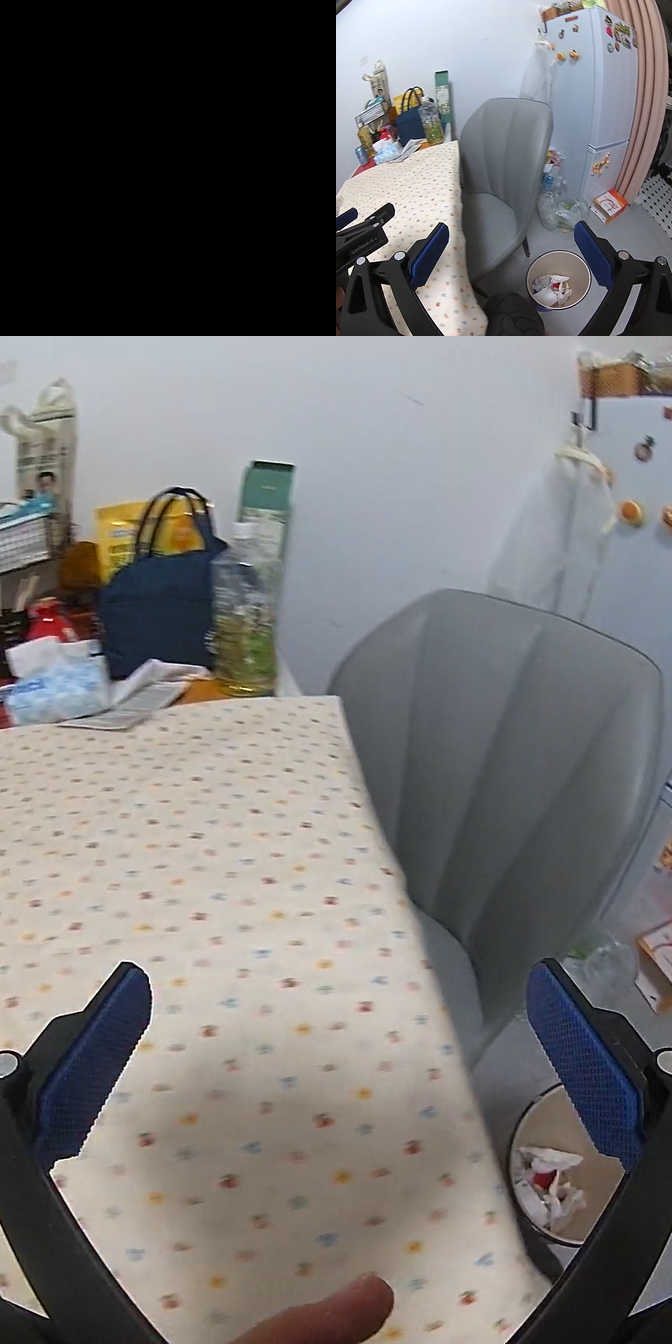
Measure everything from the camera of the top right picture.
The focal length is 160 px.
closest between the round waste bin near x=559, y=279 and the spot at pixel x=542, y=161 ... the spot at pixel x=542, y=161
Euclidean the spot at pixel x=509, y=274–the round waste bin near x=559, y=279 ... 14 inches
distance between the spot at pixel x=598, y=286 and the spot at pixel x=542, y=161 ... 35 inches
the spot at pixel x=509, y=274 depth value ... 32 inches
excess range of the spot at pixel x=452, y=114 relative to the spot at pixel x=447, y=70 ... 9 inches
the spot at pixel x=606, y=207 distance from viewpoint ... 40 inches
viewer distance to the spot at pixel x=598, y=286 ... 25 inches
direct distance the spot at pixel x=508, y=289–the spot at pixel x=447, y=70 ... 54 inches
